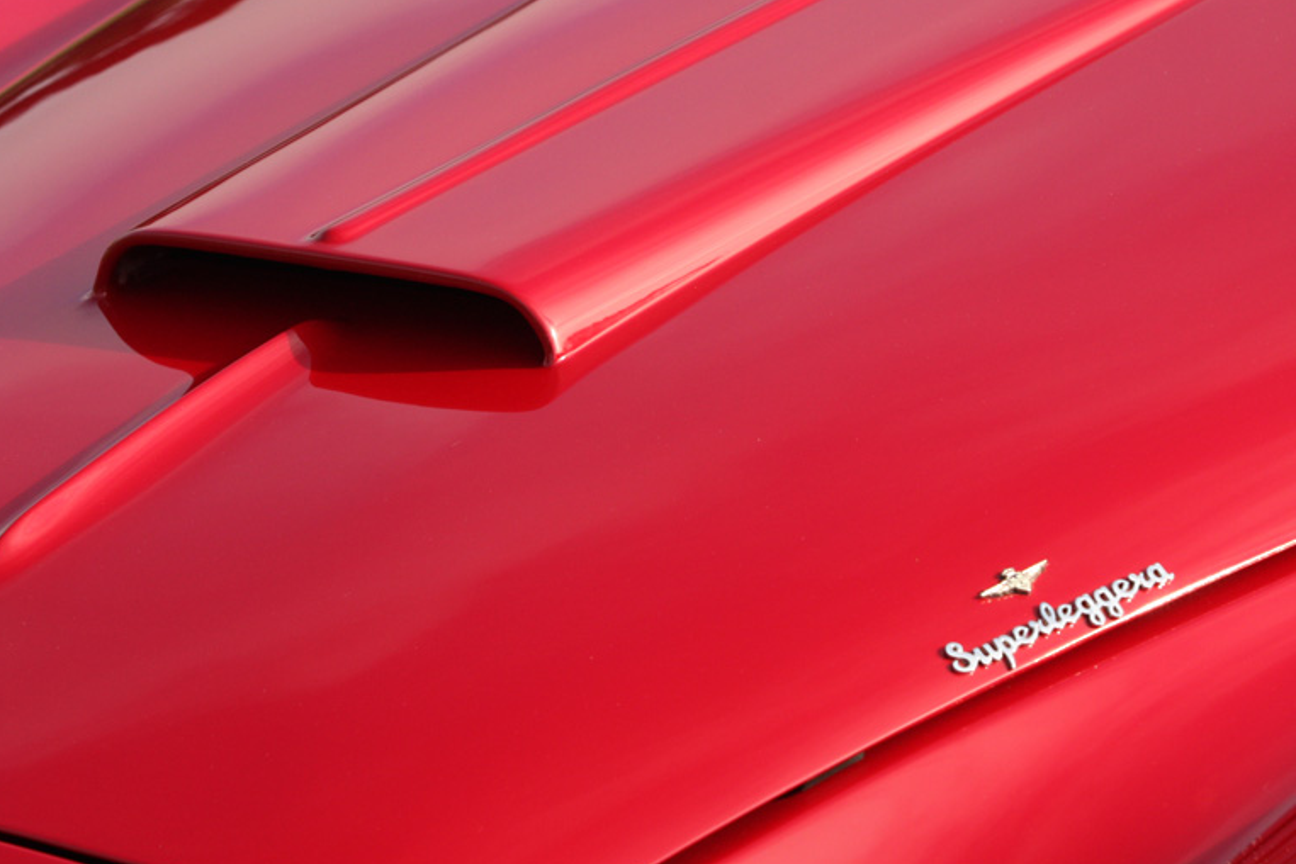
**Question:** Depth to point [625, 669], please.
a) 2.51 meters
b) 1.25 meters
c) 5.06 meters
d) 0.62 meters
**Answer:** b) 1.25 meters

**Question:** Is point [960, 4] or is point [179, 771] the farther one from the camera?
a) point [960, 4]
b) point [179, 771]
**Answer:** a) point [960, 4]

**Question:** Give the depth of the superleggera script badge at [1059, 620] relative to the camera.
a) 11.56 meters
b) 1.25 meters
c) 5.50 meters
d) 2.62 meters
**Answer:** b) 1.25 meters

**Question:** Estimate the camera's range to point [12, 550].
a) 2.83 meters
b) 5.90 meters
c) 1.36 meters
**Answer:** c) 1.36 meters

